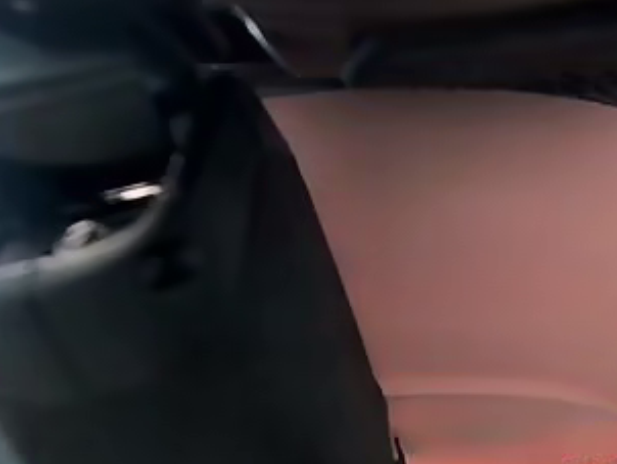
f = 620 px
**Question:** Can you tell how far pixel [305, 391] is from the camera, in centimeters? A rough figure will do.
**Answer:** Pixel [305, 391] sits about 6 centimeters away.

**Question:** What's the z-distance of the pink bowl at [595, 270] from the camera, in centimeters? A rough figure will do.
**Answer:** I'd say 9 centimeters.

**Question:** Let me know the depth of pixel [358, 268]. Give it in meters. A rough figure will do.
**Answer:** It's roughly 0.08 meters from the lens.

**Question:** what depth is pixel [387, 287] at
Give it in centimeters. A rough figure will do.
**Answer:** About 8 centimeters from the camera.

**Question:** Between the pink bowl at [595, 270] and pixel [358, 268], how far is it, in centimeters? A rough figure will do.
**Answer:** They're about 4 centimeters apart.

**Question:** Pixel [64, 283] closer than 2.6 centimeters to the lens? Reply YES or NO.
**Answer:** NO

